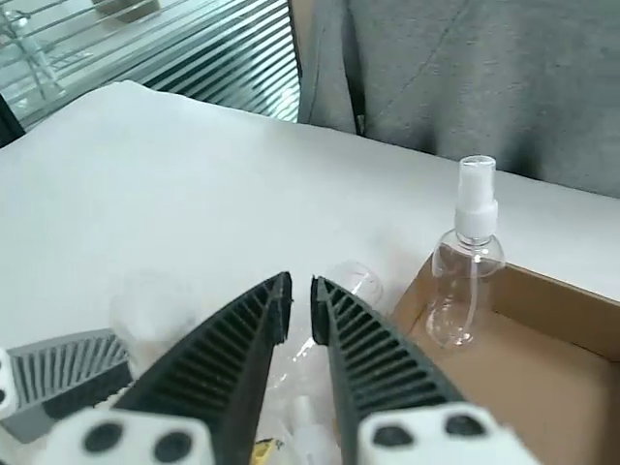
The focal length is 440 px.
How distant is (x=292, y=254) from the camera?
1.298 ft

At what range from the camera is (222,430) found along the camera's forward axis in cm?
7.8

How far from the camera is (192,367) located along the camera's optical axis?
0.091 metres

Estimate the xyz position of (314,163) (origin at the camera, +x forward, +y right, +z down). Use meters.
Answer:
(0.493, -0.005, -0.079)

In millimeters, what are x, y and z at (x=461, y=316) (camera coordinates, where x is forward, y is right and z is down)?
(305, 99, 58)

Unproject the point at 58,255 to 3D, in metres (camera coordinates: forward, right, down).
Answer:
(0.424, -0.252, 0.022)

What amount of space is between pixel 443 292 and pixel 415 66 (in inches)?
9.48

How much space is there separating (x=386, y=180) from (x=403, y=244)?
3.69 inches

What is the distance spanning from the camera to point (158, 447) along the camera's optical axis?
2.67 inches

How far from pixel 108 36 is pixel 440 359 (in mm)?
750

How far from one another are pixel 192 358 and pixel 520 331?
0.926 feet

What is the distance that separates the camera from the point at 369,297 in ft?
1.150

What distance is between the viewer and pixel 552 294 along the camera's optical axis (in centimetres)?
28.5

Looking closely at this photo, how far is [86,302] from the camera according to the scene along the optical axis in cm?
37.8

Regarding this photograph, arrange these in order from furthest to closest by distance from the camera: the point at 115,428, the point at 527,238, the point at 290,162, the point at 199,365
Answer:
the point at 290,162
the point at 527,238
the point at 199,365
the point at 115,428

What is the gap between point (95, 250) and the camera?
1.391ft

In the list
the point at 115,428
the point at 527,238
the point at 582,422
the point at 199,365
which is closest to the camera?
the point at 115,428

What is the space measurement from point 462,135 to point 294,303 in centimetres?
24.0

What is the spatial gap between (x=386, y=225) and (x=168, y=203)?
232mm

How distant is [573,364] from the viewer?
29.1cm

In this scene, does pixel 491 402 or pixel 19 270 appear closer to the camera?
pixel 491 402

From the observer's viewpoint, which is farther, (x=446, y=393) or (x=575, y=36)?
(x=575, y=36)

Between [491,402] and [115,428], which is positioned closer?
[115,428]
